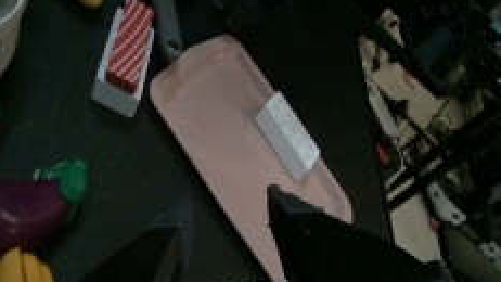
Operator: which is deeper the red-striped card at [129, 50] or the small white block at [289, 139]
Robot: The small white block.
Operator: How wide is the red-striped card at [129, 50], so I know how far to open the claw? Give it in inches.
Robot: 1.0 inches.
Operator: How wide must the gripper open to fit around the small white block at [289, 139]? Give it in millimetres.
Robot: 38 millimetres.
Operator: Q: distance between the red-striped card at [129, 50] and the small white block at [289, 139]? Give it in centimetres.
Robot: 17.4 centimetres.
